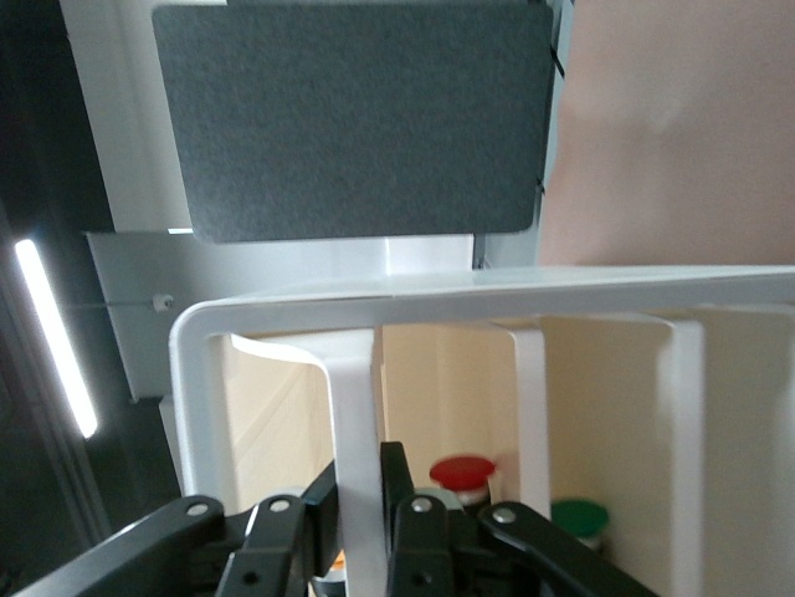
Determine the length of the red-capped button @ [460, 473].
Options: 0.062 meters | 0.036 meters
0.036 meters
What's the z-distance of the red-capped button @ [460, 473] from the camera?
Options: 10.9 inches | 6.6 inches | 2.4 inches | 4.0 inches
10.9 inches
